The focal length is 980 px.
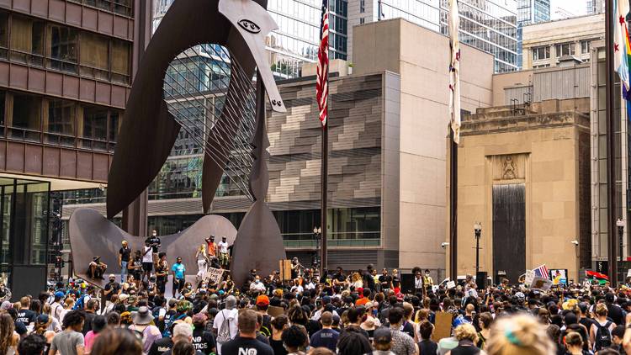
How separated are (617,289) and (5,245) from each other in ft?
92.4

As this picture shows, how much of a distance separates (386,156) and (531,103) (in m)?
12.2

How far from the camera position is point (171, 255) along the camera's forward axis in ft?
132

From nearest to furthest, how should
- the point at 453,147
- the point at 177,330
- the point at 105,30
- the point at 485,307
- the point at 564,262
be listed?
the point at 177,330 < the point at 485,307 < the point at 453,147 < the point at 105,30 < the point at 564,262

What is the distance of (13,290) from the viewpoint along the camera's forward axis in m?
43.0

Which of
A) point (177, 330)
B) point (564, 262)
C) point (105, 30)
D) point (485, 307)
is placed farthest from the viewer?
point (564, 262)

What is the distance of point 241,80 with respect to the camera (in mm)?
39750

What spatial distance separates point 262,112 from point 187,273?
8.16 m

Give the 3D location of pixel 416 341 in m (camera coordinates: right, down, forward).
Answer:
(1.40, 2.26, 13.51)

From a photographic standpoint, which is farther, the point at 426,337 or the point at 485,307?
the point at 485,307

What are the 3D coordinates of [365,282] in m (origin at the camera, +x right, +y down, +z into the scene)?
(1.54, 3.22, 30.03)

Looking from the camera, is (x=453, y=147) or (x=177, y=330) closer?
(x=177, y=330)

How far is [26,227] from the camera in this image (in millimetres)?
44094

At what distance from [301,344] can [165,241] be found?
105 feet

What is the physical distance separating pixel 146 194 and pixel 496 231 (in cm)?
3146

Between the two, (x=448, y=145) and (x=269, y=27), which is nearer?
(x=269, y=27)

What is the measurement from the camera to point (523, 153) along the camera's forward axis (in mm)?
72562

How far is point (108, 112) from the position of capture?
46.3 meters

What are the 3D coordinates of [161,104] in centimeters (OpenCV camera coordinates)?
(-616, -292, 3922)

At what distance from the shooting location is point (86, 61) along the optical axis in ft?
148

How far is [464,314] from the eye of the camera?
16.2 meters

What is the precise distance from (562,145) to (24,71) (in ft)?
137

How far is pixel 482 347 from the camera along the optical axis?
13.0m
